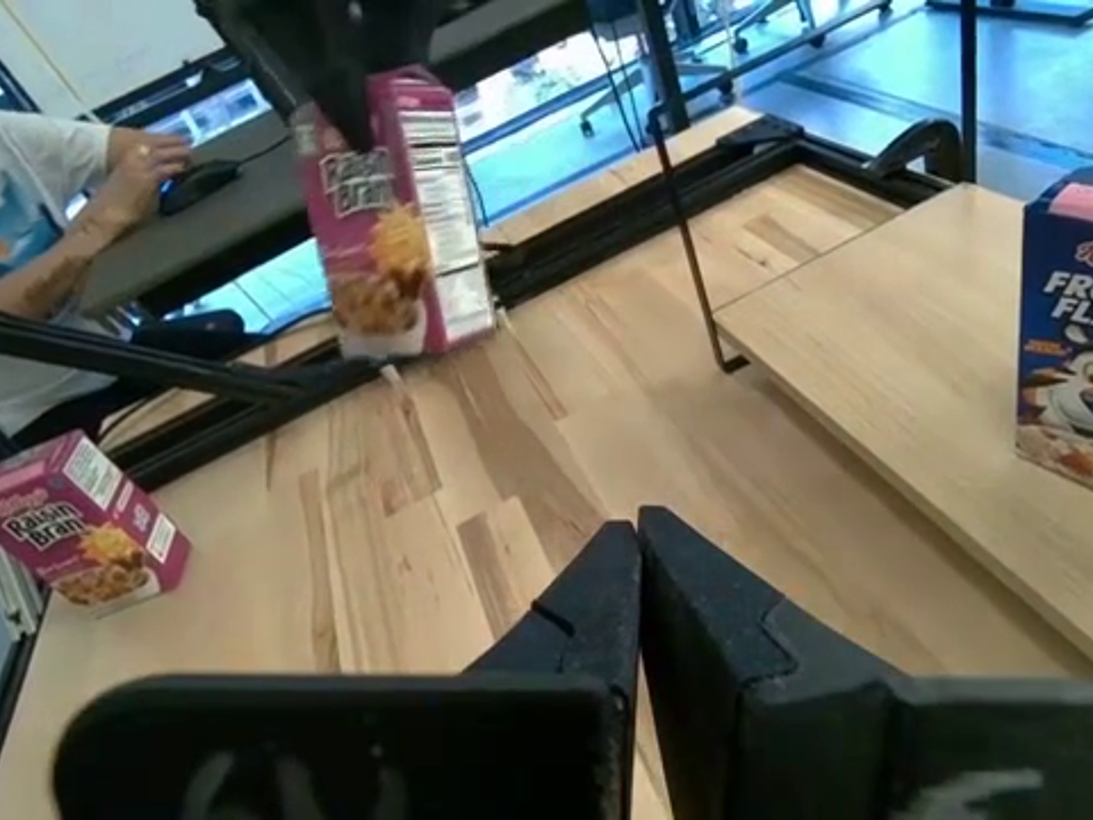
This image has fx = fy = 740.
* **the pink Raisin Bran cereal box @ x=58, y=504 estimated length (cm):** 13
